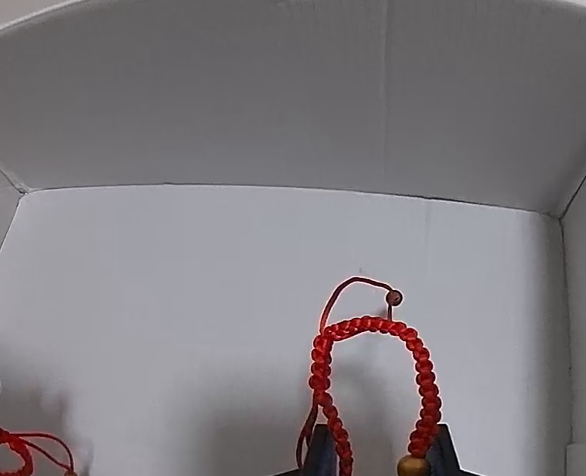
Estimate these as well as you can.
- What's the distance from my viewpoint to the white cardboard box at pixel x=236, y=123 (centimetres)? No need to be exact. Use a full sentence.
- Relative to the camera, the white cardboard box at pixel x=236, y=123 sits at a depth of 20 centimeters.
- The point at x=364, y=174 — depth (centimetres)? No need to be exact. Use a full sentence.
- The camera is separated from the point at x=364, y=174 by 22 centimeters.
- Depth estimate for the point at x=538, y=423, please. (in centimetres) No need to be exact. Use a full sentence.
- The estimated depth of the point at x=538, y=423 from the camera is 16 centimeters.
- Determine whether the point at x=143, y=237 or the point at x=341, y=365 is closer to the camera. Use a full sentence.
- Checking the point at x=143, y=237 against the point at x=341, y=365, the one with less depth is the point at x=341, y=365.
